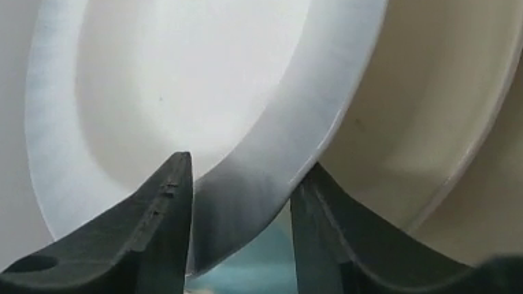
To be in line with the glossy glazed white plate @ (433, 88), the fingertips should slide 2.1in to the right.
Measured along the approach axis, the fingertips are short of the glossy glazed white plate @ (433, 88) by 0.7in.
